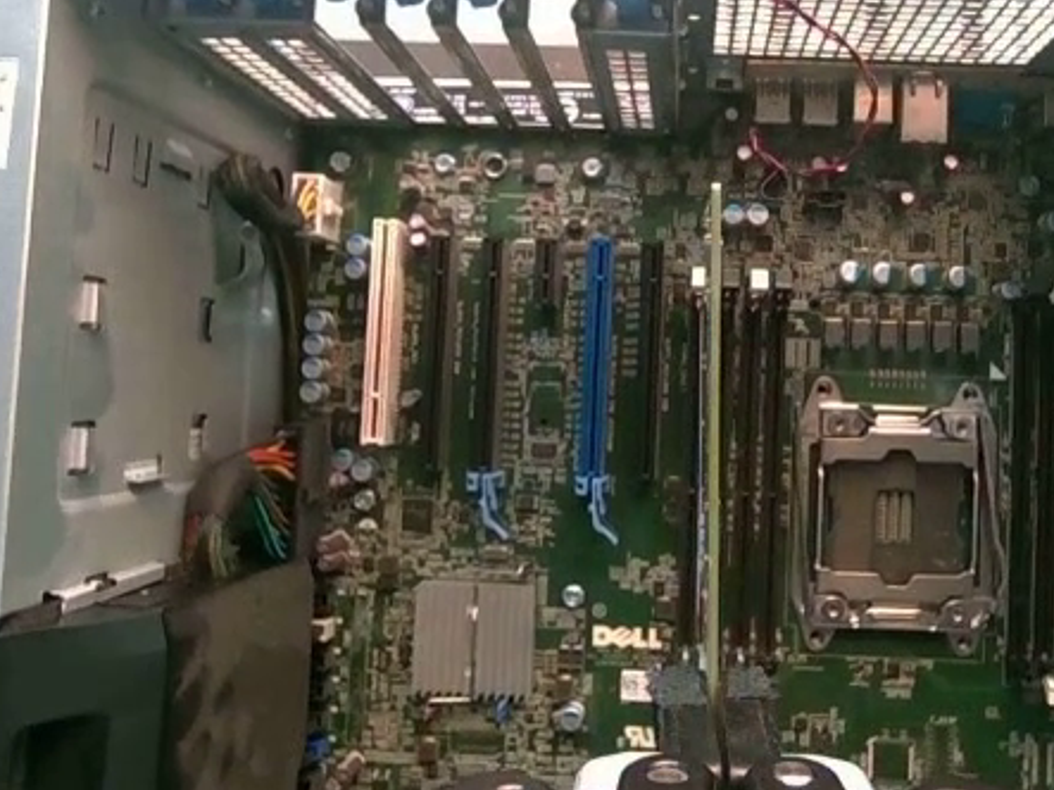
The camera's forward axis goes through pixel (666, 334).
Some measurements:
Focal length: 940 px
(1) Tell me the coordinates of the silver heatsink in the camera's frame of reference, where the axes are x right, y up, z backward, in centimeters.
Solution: (-7.2, -11.4, -34.9)
